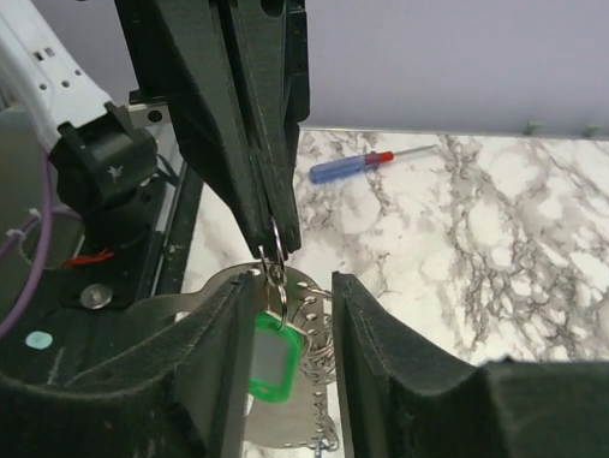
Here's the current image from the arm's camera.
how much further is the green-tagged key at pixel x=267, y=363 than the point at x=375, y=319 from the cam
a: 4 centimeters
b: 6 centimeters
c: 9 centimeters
b
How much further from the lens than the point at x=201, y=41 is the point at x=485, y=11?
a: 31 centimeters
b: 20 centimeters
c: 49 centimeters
c
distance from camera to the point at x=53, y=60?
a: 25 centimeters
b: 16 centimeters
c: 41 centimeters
c
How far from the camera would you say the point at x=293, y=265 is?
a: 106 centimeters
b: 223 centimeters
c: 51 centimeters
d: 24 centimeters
c
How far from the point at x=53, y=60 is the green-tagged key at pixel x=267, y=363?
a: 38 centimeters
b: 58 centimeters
a
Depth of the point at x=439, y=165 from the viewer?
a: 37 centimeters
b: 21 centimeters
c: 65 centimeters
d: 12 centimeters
c
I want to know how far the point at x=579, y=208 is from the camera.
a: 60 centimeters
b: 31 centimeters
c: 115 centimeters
a
